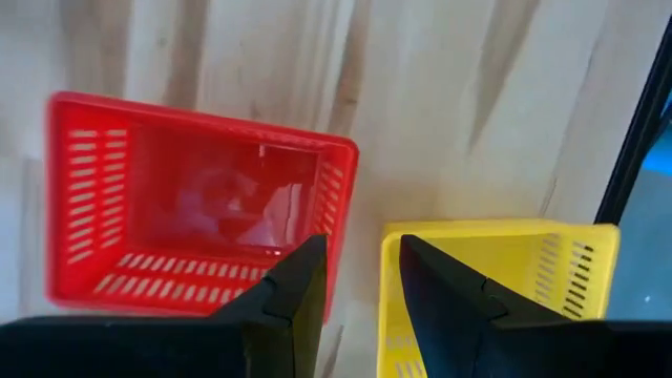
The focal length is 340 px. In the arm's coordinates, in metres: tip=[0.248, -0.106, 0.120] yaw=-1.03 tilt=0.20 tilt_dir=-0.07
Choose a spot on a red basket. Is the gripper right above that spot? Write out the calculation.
Red basket: pixel (200, 210)
Going straight down, the gripper lands at: (339, 198)
Offset right in the image ~ -0.091 m
Offset up in the image ~ -0.016 m
Image right, in the arm's axes = (cos(yaw), sin(yaw)) = (cos(-1.03), sin(-1.03)) = (0.515, -0.857)
Image up, in the arm's axes = (-sin(yaw), cos(yaw)) = (0.857, 0.515)
Move = offset right * image right + offset up * image up = -0.091 * (0.515, -0.857) + (-0.016) * (0.857, 0.515) = (-0.061, 0.070) m
Goal = tip + move = (0.248, -0.106) + (-0.061, 0.070) = (0.187, -0.036) m
Length of the move = sqrt((-0.061)**2 + 0.070**2) = 0.093 m
Lined up (within 0.02 m)? 0.093 >= 0.02, so no
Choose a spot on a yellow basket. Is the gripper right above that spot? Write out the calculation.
Yellow basket: pixel (504, 274)
Going straight down, the gripper lands at: (339, 198)
Offset right in the image ~ 0.137 m
Offset up in the image ~ -0.075 m
Image right, in the arm's axes = (cos(yaw), sin(yaw)) = (cos(-1.03), sin(-1.03)) = (0.515, -0.857)
Image up, in the arm's axes = (-sin(yaw), cos(yaw)) = (0.857, 0.515)
Move = offset right * image right + offset up * image up = 0.137 * (0.515, -0.857) + (-0.075) * (0.857, 0.515) = (0.006, -0.156) m
Goal = tip + move = (0.248, -0.106) + (0.006, -0.156) = (0.254, -0.262) m
Length of the move = sqrt(0.006**2 + (-0.156)**2) = 0.156 m
Lined up (within 0.02 m)? 0.156 >= 0.02, so no
